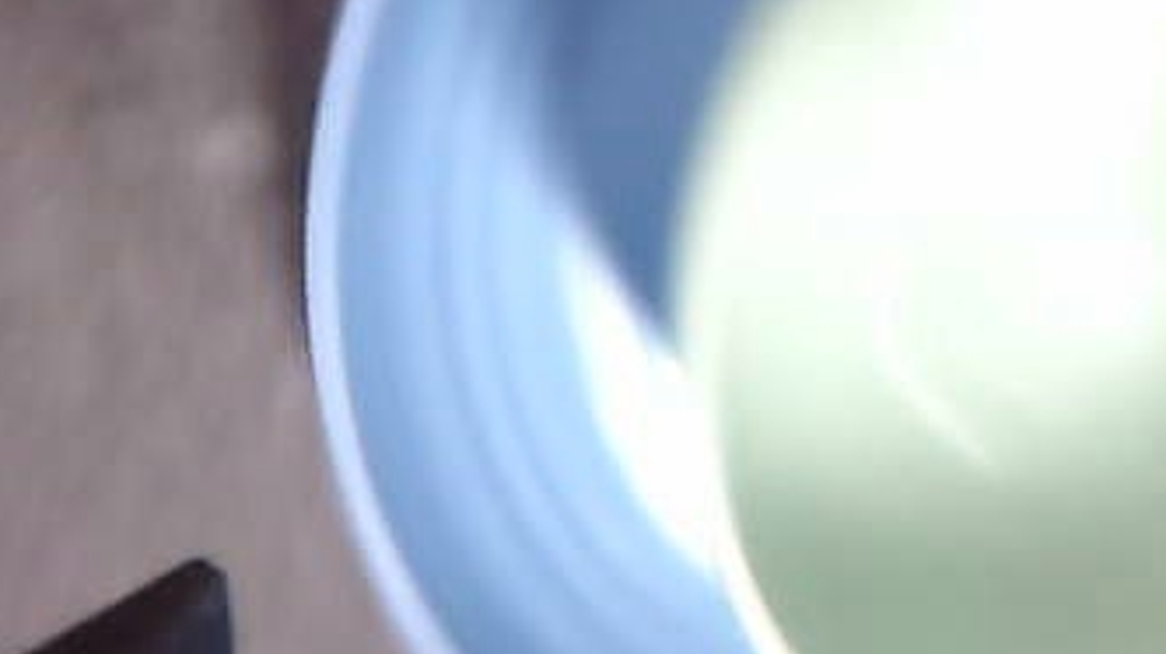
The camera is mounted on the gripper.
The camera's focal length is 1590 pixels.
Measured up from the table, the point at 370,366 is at 19 mm.
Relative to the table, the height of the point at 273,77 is 0 mm.
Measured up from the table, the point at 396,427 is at 18 mm.
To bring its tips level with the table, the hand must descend 98 mm.
